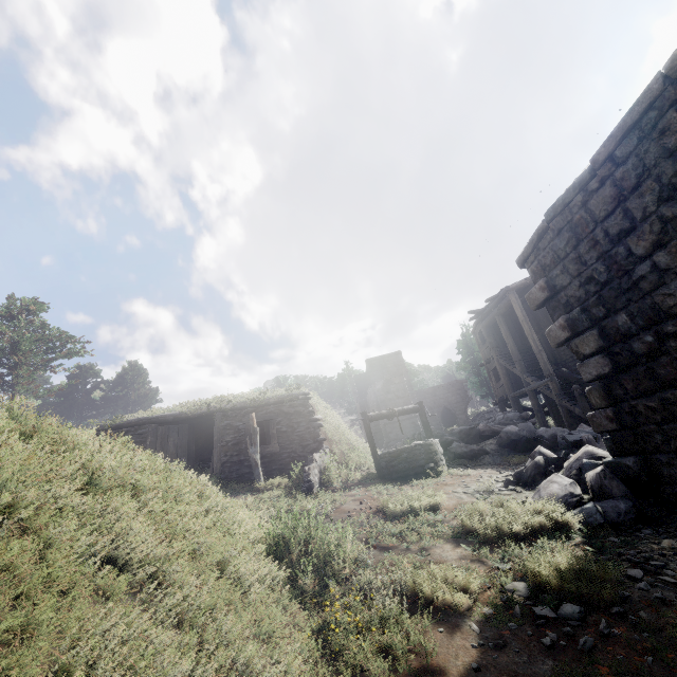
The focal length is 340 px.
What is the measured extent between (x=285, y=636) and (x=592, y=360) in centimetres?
593

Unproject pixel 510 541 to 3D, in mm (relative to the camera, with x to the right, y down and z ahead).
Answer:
(2194, 2585, 4320)

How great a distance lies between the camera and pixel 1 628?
147 centimetres

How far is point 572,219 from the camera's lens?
18.3ft

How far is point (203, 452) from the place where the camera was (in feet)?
64.7

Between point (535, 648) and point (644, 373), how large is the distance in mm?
4111

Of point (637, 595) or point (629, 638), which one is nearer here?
point (629, 638)

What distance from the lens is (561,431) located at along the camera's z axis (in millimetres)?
12258

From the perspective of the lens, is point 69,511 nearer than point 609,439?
Yes

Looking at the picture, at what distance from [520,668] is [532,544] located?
7.30 ft

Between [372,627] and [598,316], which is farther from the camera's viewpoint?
[598,316]

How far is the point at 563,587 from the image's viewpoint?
11.3 ft

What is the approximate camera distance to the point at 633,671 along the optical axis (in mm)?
2520

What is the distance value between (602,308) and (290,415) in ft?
31.6

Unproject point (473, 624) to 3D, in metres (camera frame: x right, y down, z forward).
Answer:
(1.26, 2.66, 3.15)

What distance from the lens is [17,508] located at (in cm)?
198

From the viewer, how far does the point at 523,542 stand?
4559 mm

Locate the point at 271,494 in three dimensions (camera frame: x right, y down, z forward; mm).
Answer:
(-1753, 4073, 8836)

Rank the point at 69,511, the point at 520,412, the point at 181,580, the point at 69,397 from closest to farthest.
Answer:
1. the point at 69,511
2. the point at 181,580
3. the point at 520,412
4. the point at 69,397

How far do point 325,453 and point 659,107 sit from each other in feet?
33.6

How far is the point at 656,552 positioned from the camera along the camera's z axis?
4.08 m

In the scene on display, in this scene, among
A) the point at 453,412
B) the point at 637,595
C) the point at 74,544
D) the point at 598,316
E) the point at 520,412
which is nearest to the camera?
the point at 74,544

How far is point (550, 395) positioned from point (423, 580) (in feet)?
55.9
